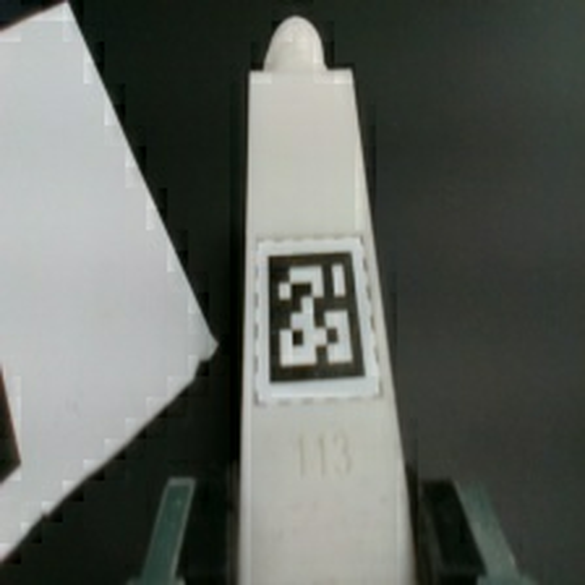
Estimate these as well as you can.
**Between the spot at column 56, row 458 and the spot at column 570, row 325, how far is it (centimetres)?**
16.5 centimeters.

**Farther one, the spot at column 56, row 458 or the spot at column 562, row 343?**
The spot at column 562, row 343.

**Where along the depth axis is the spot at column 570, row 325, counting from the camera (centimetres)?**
14.4 centimeters.

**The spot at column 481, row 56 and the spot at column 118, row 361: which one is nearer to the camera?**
The spot at column 118, row 361.

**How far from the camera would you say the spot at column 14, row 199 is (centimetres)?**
14.6 centimeters.

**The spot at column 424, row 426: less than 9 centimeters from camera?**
No.

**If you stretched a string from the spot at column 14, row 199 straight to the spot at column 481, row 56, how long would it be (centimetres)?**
20.3 centimeters.

